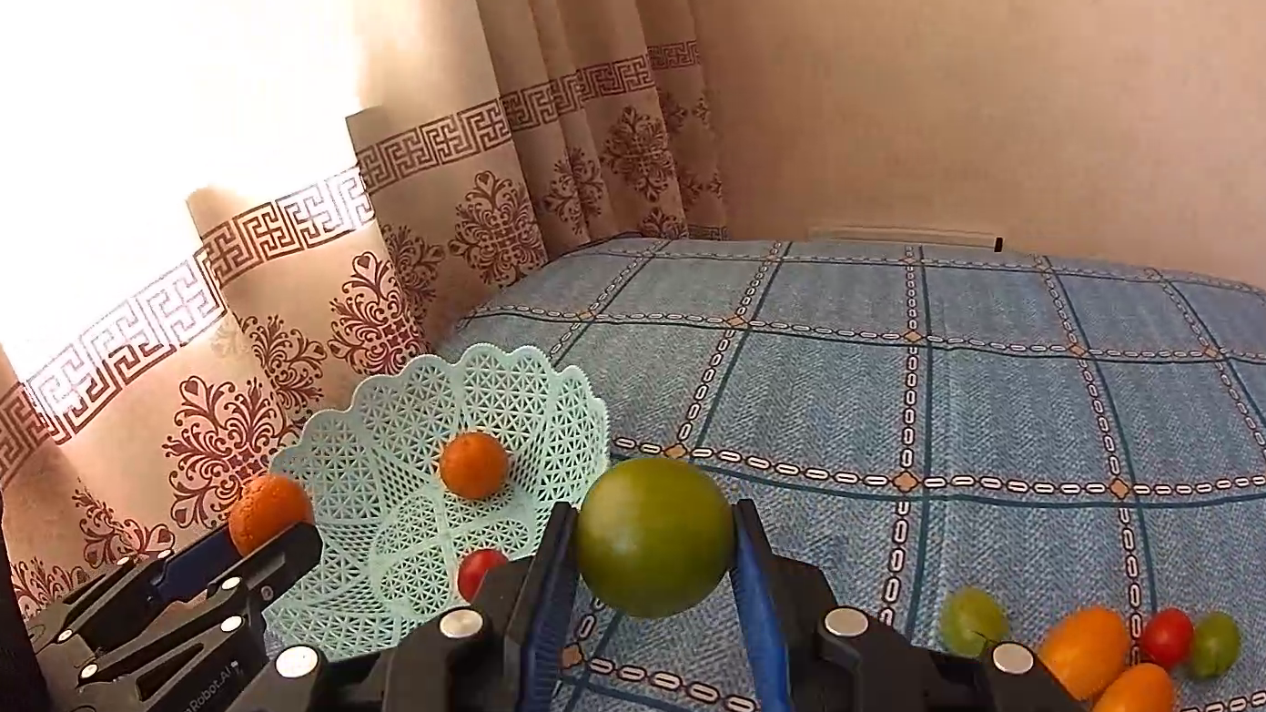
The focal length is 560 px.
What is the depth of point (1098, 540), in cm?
19.8
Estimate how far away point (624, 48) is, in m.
0.671
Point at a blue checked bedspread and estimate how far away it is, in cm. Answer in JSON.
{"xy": [1056, 436], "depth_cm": 25.3}
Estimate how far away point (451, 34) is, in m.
0.452
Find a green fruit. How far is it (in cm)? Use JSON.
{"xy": [656, 527], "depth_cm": 10.0}
